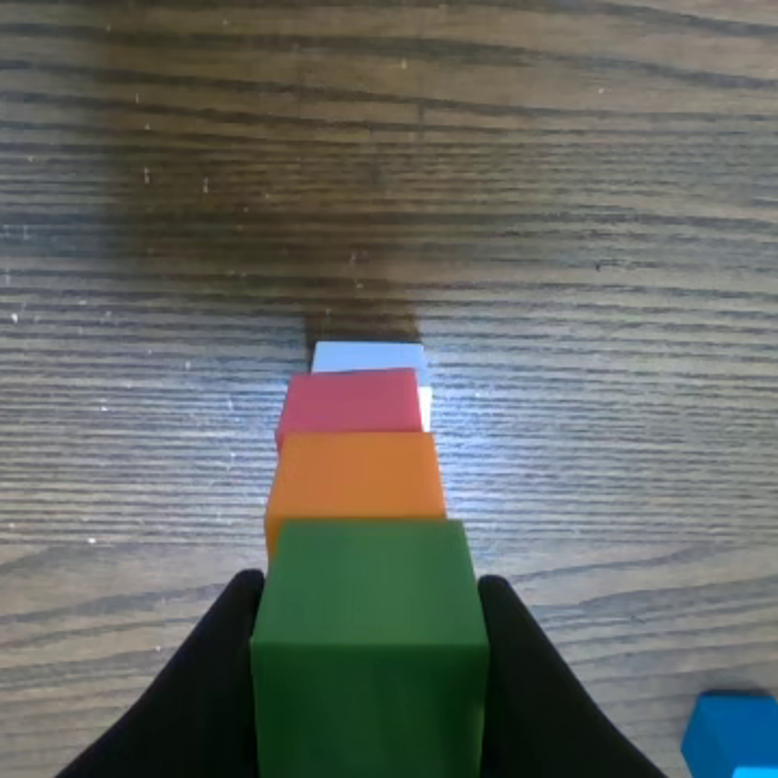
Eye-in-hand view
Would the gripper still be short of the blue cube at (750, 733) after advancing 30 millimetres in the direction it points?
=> yes
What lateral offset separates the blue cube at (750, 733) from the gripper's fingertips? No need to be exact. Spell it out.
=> right by one hundred ten millimetres
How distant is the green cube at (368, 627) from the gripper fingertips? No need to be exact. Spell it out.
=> eighteen millimetres
